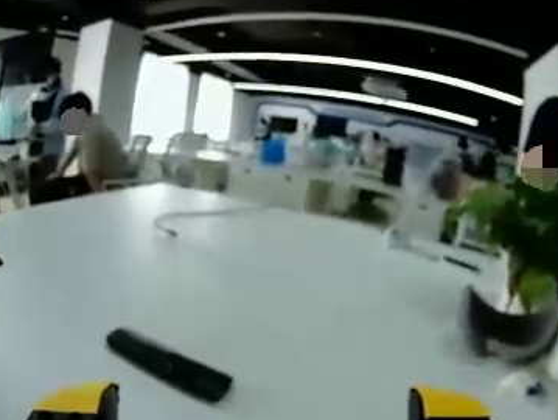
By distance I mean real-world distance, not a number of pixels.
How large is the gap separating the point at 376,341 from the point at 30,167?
242.8 centimetres

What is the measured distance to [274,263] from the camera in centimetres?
65.4

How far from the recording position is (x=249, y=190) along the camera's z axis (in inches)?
112.35

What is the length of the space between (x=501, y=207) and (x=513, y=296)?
5.94 inches

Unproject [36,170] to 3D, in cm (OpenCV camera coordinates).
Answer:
(-175.3, -31.9, 191.4)

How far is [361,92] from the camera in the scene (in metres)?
4.730

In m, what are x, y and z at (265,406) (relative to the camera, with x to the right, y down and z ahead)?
(-0.011, 0.188, 0.276)

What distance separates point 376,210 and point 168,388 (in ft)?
12.209

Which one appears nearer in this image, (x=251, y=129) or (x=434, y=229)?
(x=434, y=229)

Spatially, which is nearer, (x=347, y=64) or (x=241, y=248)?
(x=241, y=248)

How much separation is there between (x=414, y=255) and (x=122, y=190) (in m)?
1.013

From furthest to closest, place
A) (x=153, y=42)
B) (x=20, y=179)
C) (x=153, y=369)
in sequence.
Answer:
(x=153, y=42)
(x=20, y=179)
(x=153, y=369)

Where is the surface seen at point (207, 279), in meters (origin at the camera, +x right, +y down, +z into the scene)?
(-0.119, 0.116, 0.534)

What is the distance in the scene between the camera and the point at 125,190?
112.9cm

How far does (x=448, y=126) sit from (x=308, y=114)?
2224 millimetres

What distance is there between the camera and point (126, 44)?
3335 millimetres

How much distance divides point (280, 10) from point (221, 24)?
91.1 centimetres

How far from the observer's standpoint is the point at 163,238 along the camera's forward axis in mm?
697

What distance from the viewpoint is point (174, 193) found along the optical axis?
3.930 ft

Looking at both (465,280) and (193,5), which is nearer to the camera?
(465,280)

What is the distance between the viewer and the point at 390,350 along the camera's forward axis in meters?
0.397

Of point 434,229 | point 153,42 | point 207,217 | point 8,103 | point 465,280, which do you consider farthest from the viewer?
point 153,42

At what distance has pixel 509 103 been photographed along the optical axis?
4.068m
